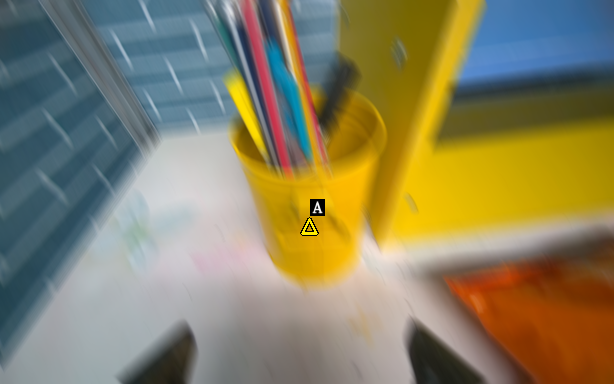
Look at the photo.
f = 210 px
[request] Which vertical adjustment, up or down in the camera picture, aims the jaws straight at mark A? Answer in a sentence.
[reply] It has to go up to point at mark A.
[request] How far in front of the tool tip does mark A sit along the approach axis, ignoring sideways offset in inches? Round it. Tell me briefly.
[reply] 2 inches more.
